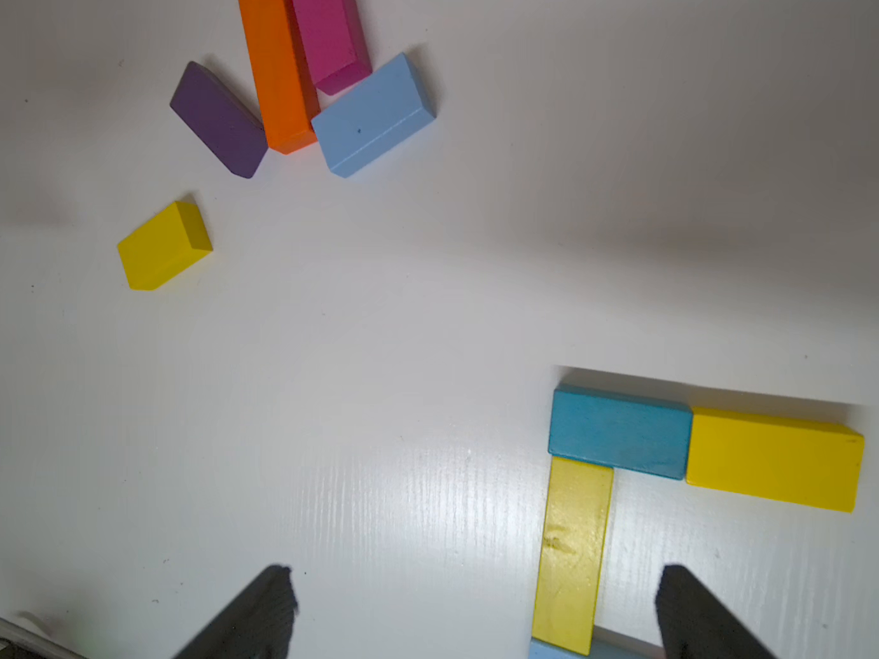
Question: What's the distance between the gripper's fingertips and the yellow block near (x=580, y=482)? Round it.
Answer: About 12 centimeters

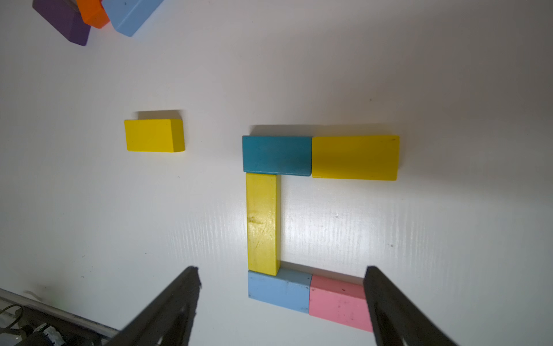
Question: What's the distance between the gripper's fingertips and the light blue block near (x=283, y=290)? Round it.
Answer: About 10 centimeters

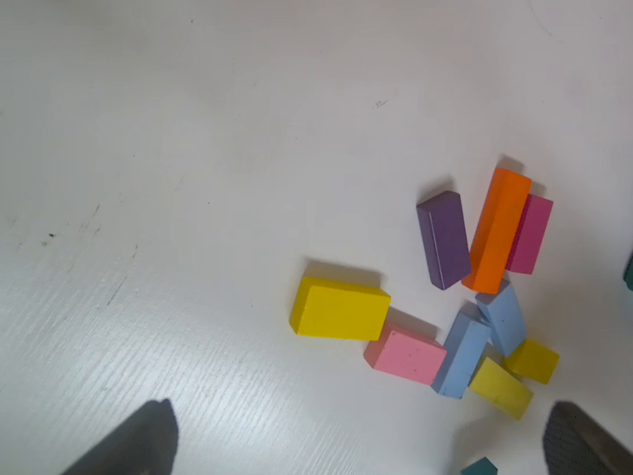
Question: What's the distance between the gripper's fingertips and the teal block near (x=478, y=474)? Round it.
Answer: About 31 centimeters

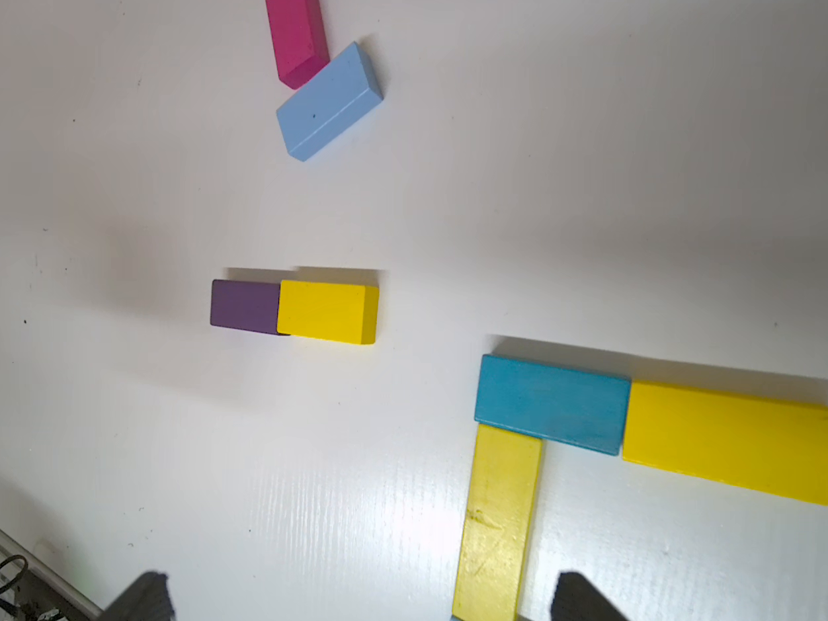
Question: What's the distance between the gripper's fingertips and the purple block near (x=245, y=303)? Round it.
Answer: About 21 centimeters

